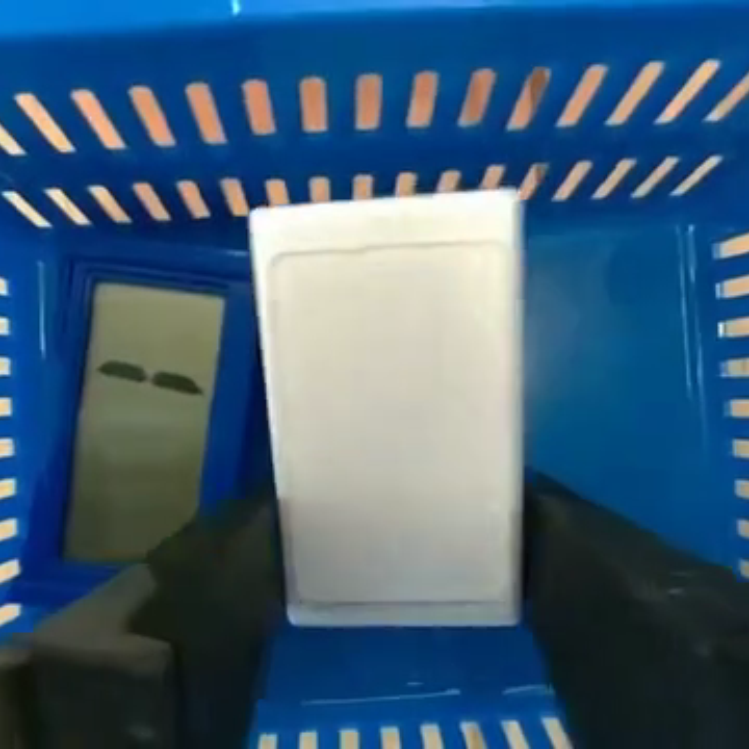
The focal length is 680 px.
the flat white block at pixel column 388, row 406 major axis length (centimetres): 6.4
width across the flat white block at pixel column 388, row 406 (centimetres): 3.5
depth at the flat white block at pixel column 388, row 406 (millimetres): 95
